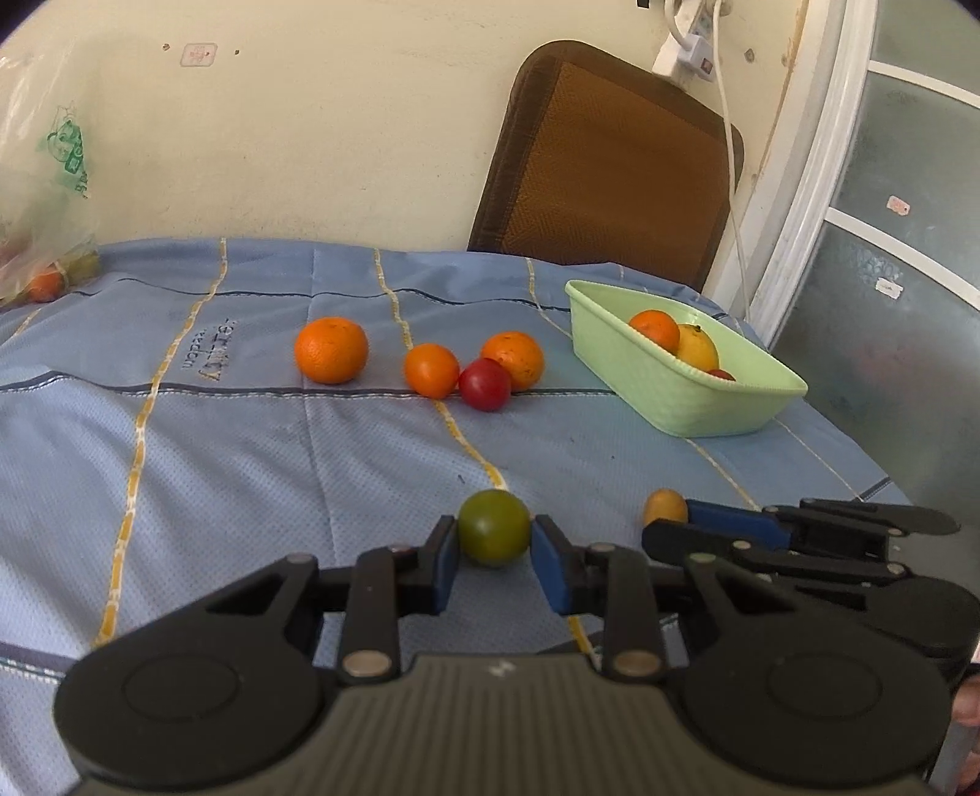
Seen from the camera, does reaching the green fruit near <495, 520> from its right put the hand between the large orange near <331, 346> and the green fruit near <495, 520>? No.
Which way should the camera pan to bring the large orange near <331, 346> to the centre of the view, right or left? Left.
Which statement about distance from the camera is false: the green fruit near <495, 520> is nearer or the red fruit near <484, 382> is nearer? The red fruit is nearer.
